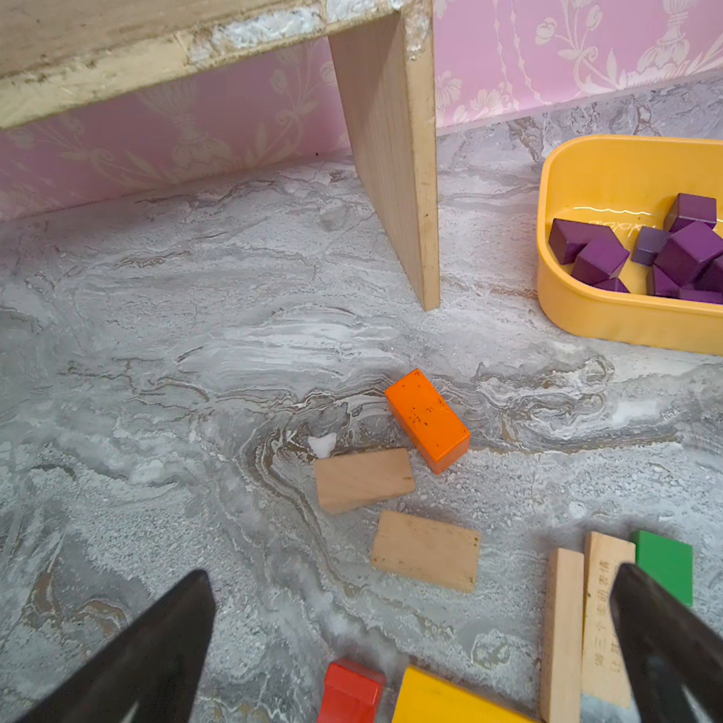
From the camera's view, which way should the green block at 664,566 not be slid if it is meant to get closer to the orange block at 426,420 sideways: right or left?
Right
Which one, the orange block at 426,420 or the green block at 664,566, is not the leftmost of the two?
The green block
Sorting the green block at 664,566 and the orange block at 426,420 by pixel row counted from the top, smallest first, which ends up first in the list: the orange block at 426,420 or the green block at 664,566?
The orange block
